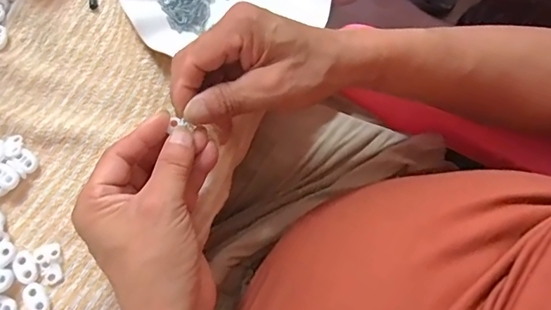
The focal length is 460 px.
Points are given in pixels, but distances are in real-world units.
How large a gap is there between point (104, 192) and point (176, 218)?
0.05 meters

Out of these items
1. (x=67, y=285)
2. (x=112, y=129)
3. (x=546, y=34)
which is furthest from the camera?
(x=546, y=34)

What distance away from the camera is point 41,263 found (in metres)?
0.30

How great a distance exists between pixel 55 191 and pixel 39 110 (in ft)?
0.23

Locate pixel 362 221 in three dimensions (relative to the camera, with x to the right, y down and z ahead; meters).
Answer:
(0.052, 0.040, 0.306)

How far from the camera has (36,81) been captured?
343mm

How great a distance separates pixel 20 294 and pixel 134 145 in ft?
0.43

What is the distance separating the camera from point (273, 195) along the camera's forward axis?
16.70 inches

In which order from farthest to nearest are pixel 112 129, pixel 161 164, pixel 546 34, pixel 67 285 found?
1. pixel 546 34
2. pixel 112 129
3. pixel 67 285
4. pixel 161 164

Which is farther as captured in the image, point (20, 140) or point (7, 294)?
point (20, 140)

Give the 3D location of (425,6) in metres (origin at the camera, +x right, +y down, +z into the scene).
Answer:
(0.340, -0.348, 1.128)

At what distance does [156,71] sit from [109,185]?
0.417 ft

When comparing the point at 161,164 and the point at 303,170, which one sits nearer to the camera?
the point at 161,164

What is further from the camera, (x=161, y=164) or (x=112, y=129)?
(x=112, y=129)

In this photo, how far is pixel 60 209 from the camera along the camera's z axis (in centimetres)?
32.1

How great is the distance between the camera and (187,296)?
25.0cm

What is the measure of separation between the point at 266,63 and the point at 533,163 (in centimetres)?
27.2

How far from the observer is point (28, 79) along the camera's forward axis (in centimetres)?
34.0

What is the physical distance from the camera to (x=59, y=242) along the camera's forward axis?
313 millimetres

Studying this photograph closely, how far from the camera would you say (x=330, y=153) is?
0.43 meters

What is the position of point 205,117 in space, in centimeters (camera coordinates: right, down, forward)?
(-4.7, -2.5, 30.0)

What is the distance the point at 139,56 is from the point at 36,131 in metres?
0.10

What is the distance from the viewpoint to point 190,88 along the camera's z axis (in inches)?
11.68
